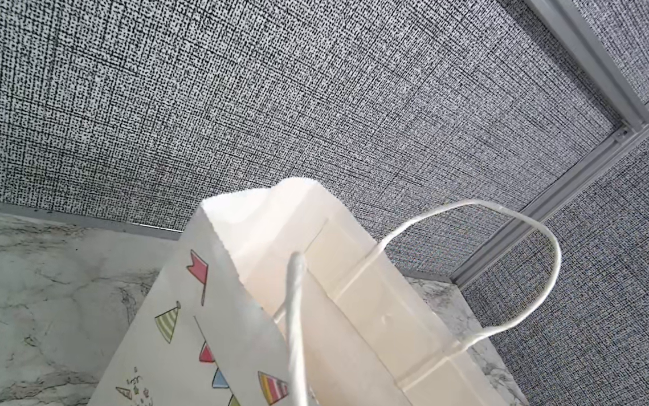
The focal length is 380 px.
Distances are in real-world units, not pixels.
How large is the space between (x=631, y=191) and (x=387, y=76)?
0.554 meters

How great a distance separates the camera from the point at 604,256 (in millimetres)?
762

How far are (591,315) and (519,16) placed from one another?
1.788 feet

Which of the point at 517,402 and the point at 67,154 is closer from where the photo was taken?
the point at 67,154

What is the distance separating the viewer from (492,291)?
0.897 metres

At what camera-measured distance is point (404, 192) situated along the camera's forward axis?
0.674m

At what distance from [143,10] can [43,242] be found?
24.8 centimetres

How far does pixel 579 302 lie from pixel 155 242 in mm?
785

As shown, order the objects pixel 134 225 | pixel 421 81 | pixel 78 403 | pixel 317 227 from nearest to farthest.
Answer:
pixel 317 227, pixel 78 403, pixel 134 225, pixel 421 81

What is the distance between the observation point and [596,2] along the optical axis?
1.815 ft

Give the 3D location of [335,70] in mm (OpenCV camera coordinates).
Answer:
(11, -148, 485)

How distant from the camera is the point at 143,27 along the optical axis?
1.231ft

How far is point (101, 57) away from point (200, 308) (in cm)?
31.3

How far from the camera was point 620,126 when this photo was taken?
2.569ft

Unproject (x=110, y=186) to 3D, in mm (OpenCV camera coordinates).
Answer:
(-266, -18, 457)

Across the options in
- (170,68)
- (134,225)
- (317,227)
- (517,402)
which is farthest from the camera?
(517,402)

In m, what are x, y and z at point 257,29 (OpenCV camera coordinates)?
(-0.073, -0.169, 0.419)

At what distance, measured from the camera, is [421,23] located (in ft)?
1.604

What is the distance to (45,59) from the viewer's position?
0.357 metres

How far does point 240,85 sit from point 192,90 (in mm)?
55

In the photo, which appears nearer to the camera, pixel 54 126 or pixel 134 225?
pixel 54 126

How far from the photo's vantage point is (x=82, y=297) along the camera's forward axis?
374mm

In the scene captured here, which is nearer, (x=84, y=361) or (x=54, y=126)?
(x=84, y=361)
